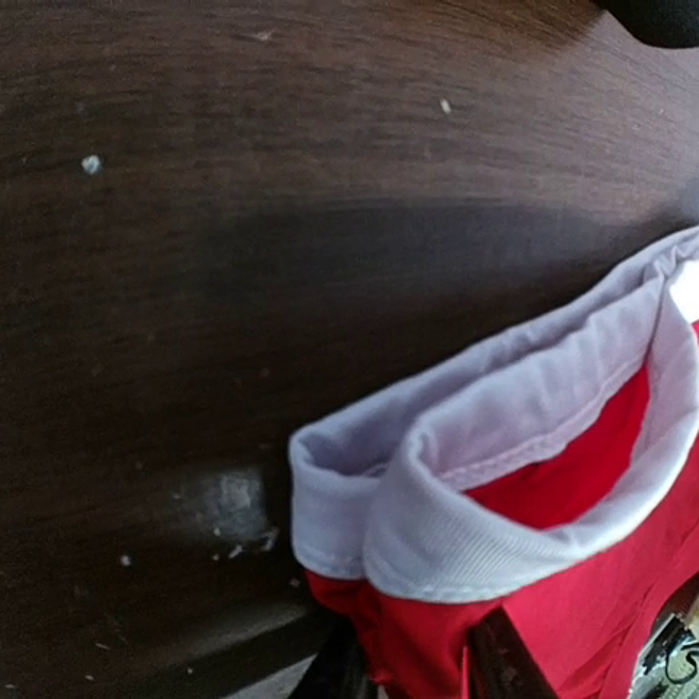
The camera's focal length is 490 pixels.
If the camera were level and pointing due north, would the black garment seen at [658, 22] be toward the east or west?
east
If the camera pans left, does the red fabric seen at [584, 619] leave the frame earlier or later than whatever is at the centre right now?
earlier
